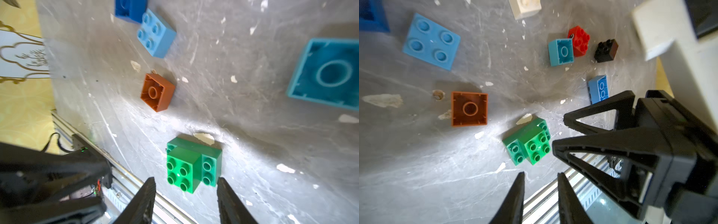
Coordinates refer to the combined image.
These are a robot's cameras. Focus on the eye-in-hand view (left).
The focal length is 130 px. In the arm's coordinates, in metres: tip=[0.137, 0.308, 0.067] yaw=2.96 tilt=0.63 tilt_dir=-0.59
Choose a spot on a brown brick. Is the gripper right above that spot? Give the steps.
Brown brick: pixel (157, 93)
Where the gripper would land: (206, 157)
Offset right in the image ≈ -0.062 m
Offset up in the image ≈ 0.059 m
Image right, in the arm's axes = (cos(yaw), sin(yaw)) = (cos(2.96), sin(2.96)) = (-0.984, 0.181)
Image up, in the arm's axes = (-sin(yaw), cos(yaw)) = (-0.181, -0.984)
Move = offset right · image right + offset up · image up = -0.062 · (-0.984, 0.181) + 0.059 · (-0.181, -0.984) = (0.050, -0.069) m
Goal = tip + move = (0.137, 0.308) + (0.050, -0.069) = (0.187, 0.239) m
Distance to move = √(0.050² + (-0.069)²) = 0.085 m
Lined up (within 0.02 m)? 0.085 ≥ 0.02, so no
